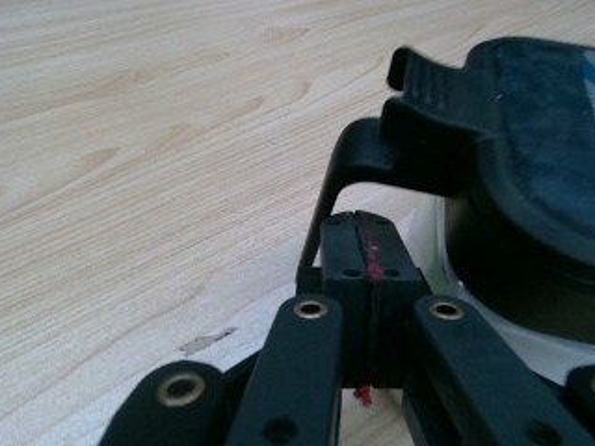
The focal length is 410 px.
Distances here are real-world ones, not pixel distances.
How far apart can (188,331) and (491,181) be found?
10.7 centimetres

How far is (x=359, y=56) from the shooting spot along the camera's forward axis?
272 mm

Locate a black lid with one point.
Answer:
(590,158)

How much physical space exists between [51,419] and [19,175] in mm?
115

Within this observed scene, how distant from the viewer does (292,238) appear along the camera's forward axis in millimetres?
165

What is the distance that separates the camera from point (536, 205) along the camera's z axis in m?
0.065

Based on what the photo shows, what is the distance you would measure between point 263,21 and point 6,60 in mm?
167

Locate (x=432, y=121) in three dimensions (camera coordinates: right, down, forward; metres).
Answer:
(0.024, -0.018, 0.070)

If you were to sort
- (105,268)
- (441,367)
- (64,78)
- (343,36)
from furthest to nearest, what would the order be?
(343,36) > (64,78) > (105,268) > (441,367)

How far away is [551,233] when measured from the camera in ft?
0.204

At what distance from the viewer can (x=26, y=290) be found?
14.6cm

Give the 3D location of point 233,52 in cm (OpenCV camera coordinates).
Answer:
(-4.2, -11.2, 26.7)

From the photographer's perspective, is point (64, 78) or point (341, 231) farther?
point (64, 78)

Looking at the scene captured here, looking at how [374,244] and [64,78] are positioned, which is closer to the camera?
[374,244]

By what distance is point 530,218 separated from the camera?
0.064 metres

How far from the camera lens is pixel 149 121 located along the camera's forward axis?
0.214 metres

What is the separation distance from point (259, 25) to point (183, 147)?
148 millimetres

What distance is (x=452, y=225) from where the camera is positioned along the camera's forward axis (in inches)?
2.64
